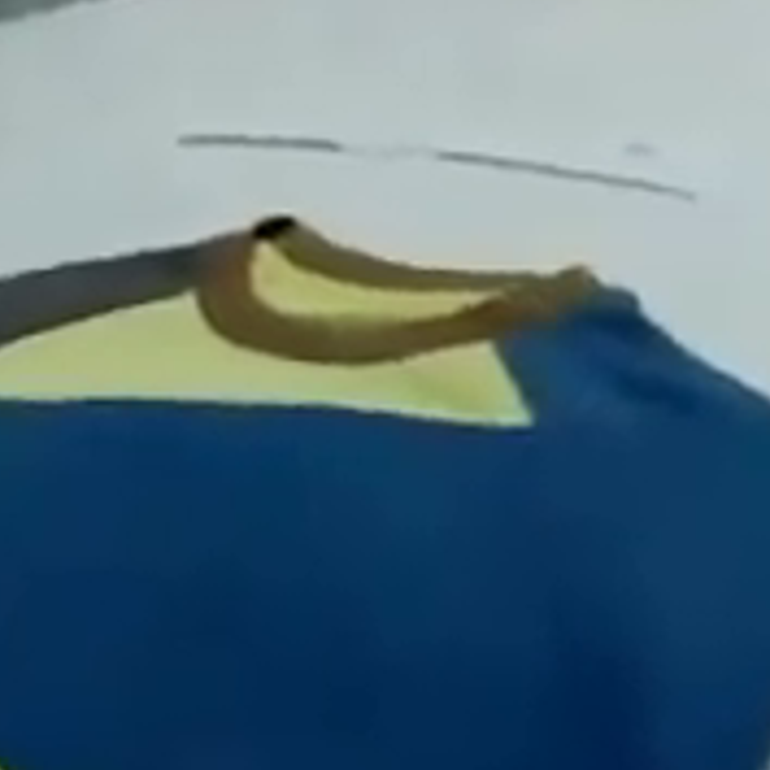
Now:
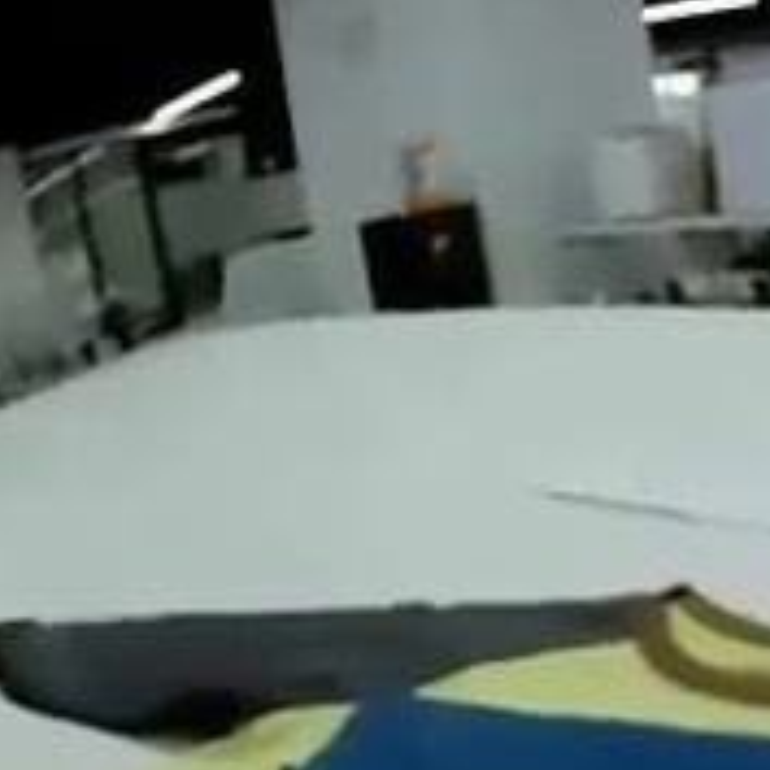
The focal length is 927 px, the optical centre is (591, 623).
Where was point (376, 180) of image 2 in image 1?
out of view
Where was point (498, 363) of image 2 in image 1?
[201, 24]
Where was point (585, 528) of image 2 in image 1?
[211, 172]
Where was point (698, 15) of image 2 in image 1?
out of view
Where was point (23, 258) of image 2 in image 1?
out of view
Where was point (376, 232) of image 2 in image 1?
out of view
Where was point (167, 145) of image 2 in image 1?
out of view
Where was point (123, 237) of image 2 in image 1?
out of view
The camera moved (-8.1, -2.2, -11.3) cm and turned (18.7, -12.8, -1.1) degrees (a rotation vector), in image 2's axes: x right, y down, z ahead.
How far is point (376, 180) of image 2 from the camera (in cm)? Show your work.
Match in image 1: out of view, so can't triangulate
Depth ≈ 321.2 cm
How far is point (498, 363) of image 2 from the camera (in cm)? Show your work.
Match in image 1: (201, 24)
Lens distortion: too large to triangulate
Depth ≈ 103.2 cm
